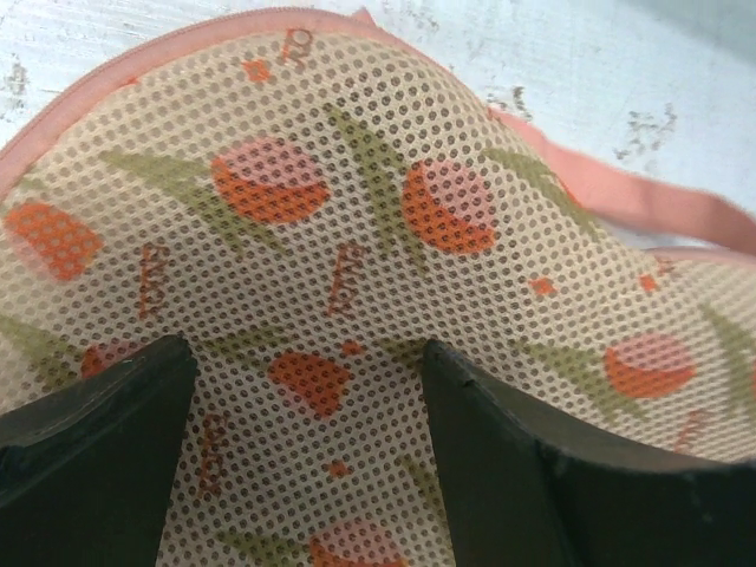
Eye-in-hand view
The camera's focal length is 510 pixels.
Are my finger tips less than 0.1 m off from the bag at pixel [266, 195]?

yes

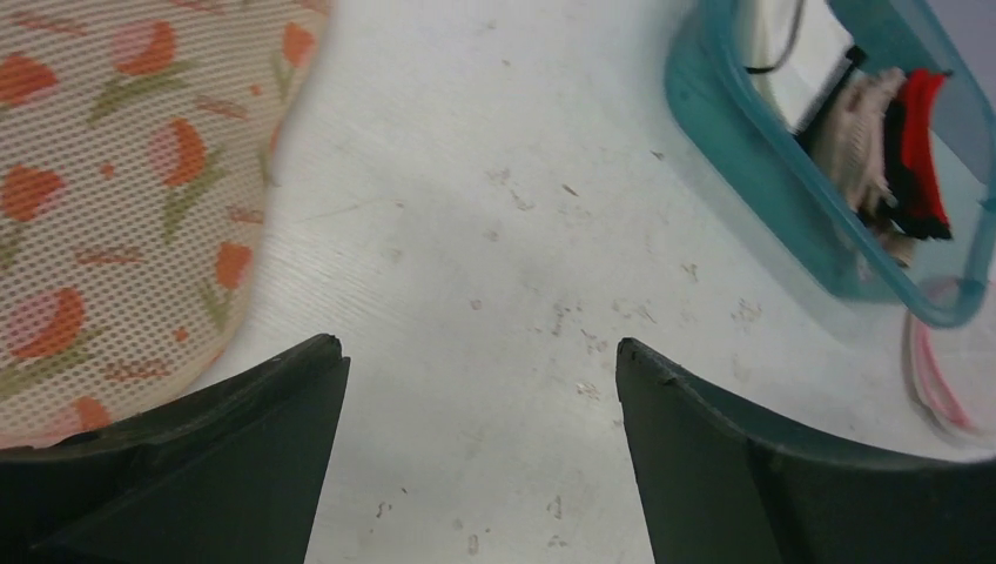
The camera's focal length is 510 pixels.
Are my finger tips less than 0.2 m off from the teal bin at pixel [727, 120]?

no

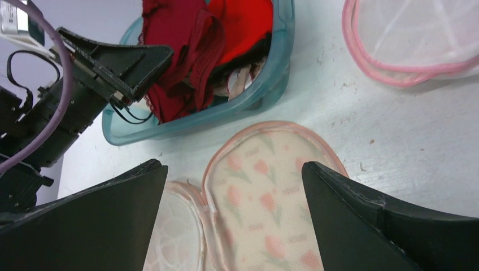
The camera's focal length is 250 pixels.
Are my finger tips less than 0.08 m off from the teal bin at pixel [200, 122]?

no

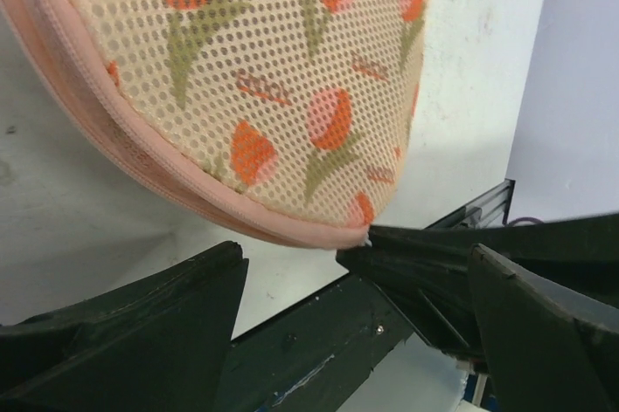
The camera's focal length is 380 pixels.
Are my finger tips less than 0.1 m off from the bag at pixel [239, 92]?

yes

